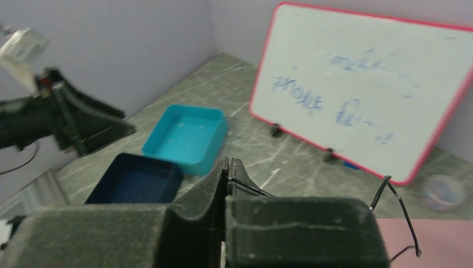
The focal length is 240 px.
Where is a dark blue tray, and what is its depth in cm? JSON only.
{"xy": [141, 180], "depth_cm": 64.6}
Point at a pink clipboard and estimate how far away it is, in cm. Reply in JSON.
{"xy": [444, 235], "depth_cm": 45.0}
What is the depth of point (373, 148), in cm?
50.5
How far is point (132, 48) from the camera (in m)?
0.728
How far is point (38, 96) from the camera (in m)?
0.289
